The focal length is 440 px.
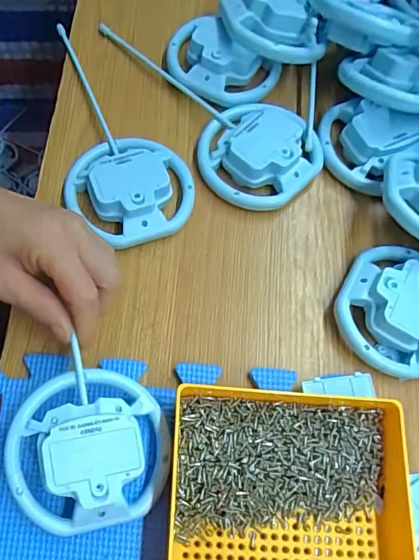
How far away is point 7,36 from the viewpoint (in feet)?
3.873

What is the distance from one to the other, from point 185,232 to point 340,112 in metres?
0.182

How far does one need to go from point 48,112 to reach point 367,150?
1167 mm

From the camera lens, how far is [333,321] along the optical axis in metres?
0.362

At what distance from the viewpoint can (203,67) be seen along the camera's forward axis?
16.81 inches

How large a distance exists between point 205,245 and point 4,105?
121.9 cm

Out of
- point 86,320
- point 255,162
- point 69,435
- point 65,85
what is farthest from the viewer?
point 65,85

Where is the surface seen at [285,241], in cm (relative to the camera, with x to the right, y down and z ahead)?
(6.0, -2.9, 38.3)

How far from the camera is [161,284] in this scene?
1.174 feet

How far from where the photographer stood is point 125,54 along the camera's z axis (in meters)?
0.448

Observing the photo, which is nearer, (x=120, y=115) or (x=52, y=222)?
(x=52, y=222)

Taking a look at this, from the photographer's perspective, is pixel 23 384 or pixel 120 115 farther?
pixel 120 115

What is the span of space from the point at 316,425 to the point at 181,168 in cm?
23.0

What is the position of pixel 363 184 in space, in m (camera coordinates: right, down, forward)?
(0.128, -0.077, 0.410)

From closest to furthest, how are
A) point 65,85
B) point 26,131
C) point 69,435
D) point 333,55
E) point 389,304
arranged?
point 69,435, point 389,304, point 65,85, point 333,55, point 26,131

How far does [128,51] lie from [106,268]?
0.861 ft

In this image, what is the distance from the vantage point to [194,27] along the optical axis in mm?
443

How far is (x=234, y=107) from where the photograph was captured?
0.422 metres

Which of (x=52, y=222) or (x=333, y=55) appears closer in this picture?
(x=52, y=222)

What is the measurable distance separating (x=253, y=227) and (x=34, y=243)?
0.635ft

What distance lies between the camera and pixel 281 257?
37.6 centimetres

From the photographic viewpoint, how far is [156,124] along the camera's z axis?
449 mm

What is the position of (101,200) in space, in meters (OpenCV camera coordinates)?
(-0.086, -0.060, 0.346)
